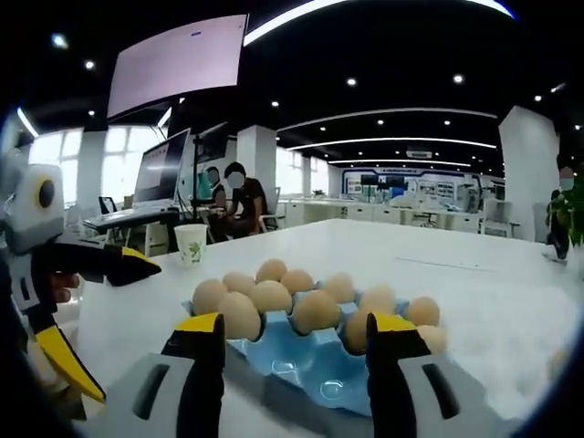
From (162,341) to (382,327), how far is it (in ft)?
0.667

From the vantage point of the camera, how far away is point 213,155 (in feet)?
5.094

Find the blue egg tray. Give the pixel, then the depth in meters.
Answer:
[306, 365], 0.110 meters

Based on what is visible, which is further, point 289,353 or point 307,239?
point 307,239

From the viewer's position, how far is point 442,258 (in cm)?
38.4

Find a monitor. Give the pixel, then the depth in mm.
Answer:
(162, 169), 505 mm

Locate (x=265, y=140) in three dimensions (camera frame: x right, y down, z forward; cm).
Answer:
(-72.7, -209.0, 430.6)

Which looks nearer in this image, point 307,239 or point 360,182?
point 307,239

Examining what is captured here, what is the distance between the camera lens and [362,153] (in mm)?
5582

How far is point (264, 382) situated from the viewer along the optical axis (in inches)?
4.52

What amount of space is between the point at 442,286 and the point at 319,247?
1.089ft

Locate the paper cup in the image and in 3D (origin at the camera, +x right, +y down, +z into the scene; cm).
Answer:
[190, 245], at (-20.4, 3.6, 33.5)

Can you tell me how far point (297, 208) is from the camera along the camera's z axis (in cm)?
335.7

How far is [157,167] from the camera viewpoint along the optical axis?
1.719ft

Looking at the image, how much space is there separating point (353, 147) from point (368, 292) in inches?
235.06

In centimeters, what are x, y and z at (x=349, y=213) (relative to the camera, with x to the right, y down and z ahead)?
(80.3, -19.8, 279.7)

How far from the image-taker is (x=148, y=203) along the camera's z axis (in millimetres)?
515

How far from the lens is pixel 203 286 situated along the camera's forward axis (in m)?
0.174

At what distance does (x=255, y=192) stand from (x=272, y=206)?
29.4 centimetres

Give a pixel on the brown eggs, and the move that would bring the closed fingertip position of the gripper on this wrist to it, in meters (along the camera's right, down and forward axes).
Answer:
(315, 310), offset (0.005, 0.012, 0.015)

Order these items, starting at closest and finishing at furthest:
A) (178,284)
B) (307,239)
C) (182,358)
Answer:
(182,358)
(178,284)
(307,239)
